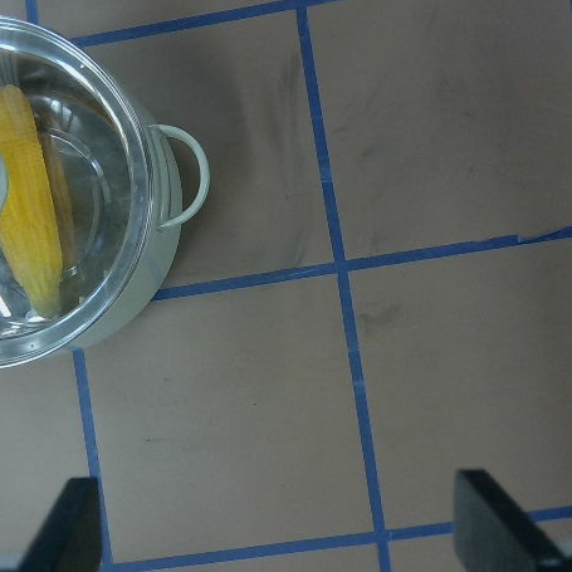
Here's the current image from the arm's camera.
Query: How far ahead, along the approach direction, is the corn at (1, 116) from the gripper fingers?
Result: About 29.3 cm
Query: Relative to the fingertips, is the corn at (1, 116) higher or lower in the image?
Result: Higher
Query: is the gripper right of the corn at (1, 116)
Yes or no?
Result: Yes
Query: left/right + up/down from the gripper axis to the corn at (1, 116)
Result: 18.4 cm to the left and 14.8 cm up
